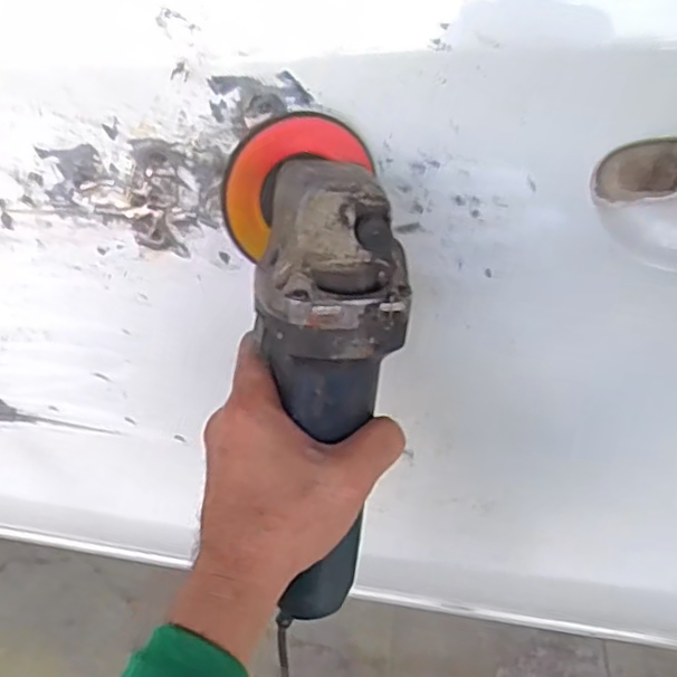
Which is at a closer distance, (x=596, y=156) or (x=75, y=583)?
(x=596, y=156)

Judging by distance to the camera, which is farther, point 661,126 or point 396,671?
point 396,671

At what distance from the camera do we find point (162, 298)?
48.3 centimetres

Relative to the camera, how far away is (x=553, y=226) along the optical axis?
40.9 cm

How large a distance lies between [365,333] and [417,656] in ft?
2.590

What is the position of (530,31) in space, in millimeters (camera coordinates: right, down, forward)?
(99, -158, 354)

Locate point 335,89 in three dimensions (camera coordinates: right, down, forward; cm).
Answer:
(-0.2, -13.9, 38.2)

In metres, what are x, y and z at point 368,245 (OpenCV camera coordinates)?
(0.014, -0.045, 0.333)

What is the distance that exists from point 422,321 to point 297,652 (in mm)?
710

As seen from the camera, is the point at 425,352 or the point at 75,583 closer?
the point at 425,352

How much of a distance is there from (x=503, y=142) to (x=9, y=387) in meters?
0.441

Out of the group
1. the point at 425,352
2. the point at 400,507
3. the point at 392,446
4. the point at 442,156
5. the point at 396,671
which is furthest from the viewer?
the point at 396,671

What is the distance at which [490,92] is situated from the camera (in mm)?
373

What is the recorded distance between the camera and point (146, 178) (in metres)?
0.432

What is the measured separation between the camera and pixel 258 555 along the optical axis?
12.74 inches

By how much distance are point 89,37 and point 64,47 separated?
0.018m

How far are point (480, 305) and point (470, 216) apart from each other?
2.47 inches

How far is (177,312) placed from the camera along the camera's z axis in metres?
0.488

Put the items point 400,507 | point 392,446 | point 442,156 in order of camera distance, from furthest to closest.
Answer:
1. point 400,507
2. point 442,156
3. point 392,446

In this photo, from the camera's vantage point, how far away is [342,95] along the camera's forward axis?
1.260ft

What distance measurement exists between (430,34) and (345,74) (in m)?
0.050

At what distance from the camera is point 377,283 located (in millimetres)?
341

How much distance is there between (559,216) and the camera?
15.93 inches
